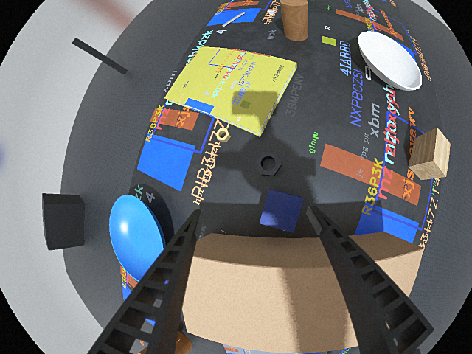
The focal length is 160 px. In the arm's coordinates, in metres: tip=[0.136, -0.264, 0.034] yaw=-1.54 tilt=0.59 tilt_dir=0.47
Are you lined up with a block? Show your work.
Block: pixel (281, 210)
Spot straight below the gripper: (267, 204)
Gap right in the image ≈ 0.013 m
Gap up in the image ≈ -0.006 m
Image right, in the arm's axes = (cos(yaw), sin(yaw)) = (cos(-1.54), sin(-1.54)) = (0.031, -1.000)
Image up, in the arm's axes = (-sin(yaw), cos(yaw)) = (1.000, 0.031)
Move = gap right × image right + gap up × image up = 0.013 × (0.031, -1.000) + (-0.006) × (1.000, 0.031) = (-0.006, -0.013) m
New position = tip + move = (0.136, -0.264) + (-0.006, -0.013) = (0.130, -0.277) m
Distance to move = √((-0.006)² + (-0.013)²) = 0.014 m
Lined up (within 0.02 m)? 0.014 < 0.02, so yes
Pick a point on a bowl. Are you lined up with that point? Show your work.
Bowl: pixel (135, 235)
Spot straight below the gripper: (267, 204)
Gap right in the image ≈ -0.236 m
Gap up in the image ≈ -0.068 m
Image right, in the arm's axes = (cos(yaw), sin(yaw)) = (cos(-1.54), sin(-1.54)) = (0.031, -1.000)
Image up, in the arm's axes = (-sin(yaw), cos(yaw)) = (1.000, 0.031)
Move = gap right × image right + gap up × image up = -0.236 × (0.031, -1.000) + (-0.068) × (1.000, 0.031) = (-0.075, 0.234) m
New position = tip + move = (0.136, -0.264) + (-0.075, 0.234) = (0.061, -0.030) m
Distance to move = √((-0.075)² + 0.234²) = 0.246 m
Lined up (within 0.02 m)? 0.246 ≥ 0.02, so no
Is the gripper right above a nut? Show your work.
Nut: pixel (268, 156)
Spot straight below the gripper: (267, 204)
Gap right in the image ≈ 0.000 m
Gap up in the image ≈ 0.052 m
Image right, in the arm's axes = (cos(yaw), sin(yaw)) = (cos(-1.54), sin(-1.54)) = (0.031, -1.000)
Image up, in the arm's axes = (-sin(yaw), cos(yaw)) = (1.000, 0.031)
Move = gap right × image right + gap up × image up = 0.000 × (0.031, -1.000) + 0.052 × (1.000, 0.031) = (0.052, 0.002) m
New position = tip + move = (0.136, -0.264) + (0.052, 0.002) = (0.188, -0.262) m
Distance to move = √(0.052² + 0.002²) = 0.052 m
Lined up (within 0.02 m)? 0.052 ≥ 0.02, so no
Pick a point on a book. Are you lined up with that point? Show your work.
Book: pixel (233, 85)
Spot straight below the gripper: (267, 204)
Gap right in the image ≈ -0.039 m
Gap up in the image ≈ 0.156 m
Image right, in the arm's axes = (cos(yaw), sin(yaw)) = (cos(-1.54), sin(-1.54)) = (0.031, -1.000)
Image up, in the arm's axes = (-sin(yaw), cos(yaw)) = (1.000, 0.031)
Move = gap right × image right + gap up × image up = -0.039 × (0.031, -1.000) + 0.156 × (1.000, 0.031) = (0.155, 0.044) m
New position = tip + move = (0.136, -0.264) + (0.155, 0.044) = (0.291, -0.220) m
Distance to move = √(0.155² + 0.044²) = 0.161 m
Lined up (within 0.02 m)? 0.161 ≥ 0.02, so no
